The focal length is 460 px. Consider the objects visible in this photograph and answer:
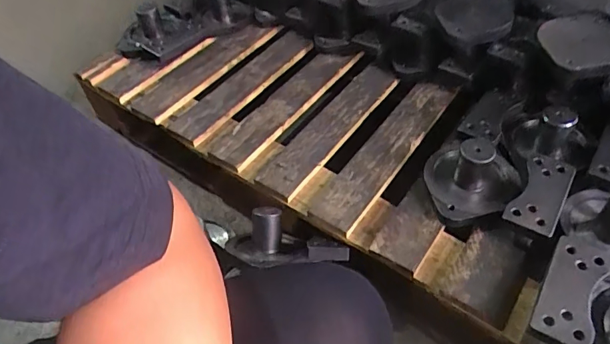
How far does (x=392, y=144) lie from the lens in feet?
2.601

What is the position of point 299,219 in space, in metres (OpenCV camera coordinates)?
(-0.009, 0.075, 0.736)

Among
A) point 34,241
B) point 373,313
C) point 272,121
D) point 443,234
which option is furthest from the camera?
point 272,121

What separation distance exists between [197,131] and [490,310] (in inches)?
23.35

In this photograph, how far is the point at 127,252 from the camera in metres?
0.207

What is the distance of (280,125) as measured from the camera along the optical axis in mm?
837

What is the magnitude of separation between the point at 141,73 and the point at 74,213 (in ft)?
3.075

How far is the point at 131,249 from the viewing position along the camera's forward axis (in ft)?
0.684

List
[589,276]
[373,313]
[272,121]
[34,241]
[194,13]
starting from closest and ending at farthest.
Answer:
1. [34,241]
2. [373,313]
3. [589,276]
4. [272,121]
5. [194,13]

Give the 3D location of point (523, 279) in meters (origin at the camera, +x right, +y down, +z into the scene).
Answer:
(0.300, 0.147, 0.635)

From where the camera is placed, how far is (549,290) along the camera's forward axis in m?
0.556

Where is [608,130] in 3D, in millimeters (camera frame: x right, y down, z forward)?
(468, -64, 713)

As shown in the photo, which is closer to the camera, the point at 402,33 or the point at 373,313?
the point at 373,313

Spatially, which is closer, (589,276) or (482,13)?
(589,276)

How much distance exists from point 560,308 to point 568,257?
0.074m

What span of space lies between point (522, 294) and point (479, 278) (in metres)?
0.057

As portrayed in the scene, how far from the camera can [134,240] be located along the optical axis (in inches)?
8.25

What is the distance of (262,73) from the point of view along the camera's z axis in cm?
97.2

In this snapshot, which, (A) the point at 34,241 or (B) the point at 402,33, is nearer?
(A) the point at 34,241

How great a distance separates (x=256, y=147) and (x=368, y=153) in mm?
200

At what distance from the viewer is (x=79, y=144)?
0.679ft

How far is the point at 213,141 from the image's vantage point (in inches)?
33.42
